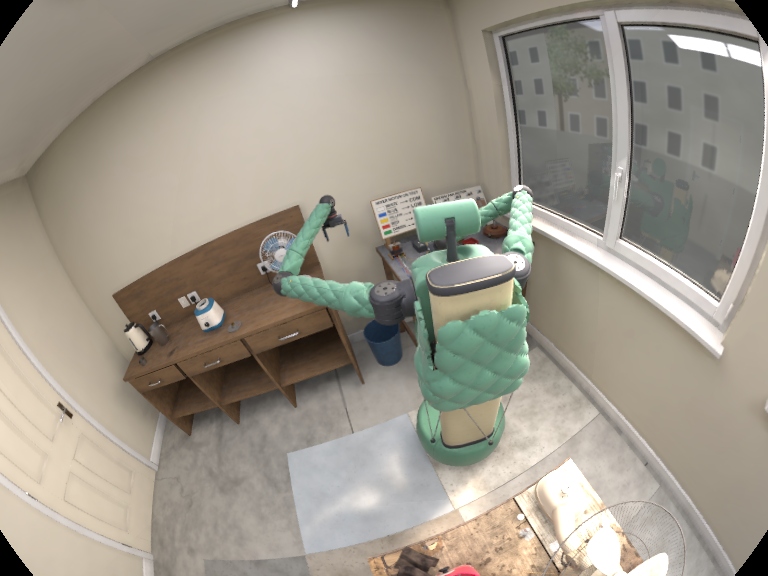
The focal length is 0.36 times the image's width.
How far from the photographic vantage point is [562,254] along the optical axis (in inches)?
54.83

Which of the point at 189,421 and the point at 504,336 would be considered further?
the point at 189,421

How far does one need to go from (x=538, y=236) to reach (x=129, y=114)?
108.39 inches

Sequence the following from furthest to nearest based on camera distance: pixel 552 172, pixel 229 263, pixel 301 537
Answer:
pixel 552 172, pixel 229 263, pixel 301 537

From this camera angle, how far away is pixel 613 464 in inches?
37.94

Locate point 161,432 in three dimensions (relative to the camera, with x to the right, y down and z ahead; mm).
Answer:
(-2103, 1366, 1718)

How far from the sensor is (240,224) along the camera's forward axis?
5.134ft

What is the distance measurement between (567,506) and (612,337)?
1084 mm

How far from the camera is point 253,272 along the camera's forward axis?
5.695 ft

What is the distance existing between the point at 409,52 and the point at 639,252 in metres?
1.767

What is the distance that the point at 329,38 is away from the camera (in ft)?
3.706

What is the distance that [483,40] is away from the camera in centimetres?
112.3

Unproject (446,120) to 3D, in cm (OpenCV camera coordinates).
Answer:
(43.4, -116.4, 162.2)

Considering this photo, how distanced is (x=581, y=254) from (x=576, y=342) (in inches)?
25.40

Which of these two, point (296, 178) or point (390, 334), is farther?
point (390, 334)

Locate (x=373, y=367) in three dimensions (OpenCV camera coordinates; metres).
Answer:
(-0.082, 0.623, 2.081)

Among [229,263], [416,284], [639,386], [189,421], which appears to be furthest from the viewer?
[189,421]

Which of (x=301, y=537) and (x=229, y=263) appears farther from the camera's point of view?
(x=229, y=263)

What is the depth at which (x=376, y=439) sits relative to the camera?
5.161ft

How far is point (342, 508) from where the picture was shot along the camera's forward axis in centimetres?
121.4

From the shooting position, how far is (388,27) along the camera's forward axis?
1.171 metres

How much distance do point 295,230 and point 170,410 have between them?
72.14 inches

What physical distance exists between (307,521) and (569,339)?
2.026 meters
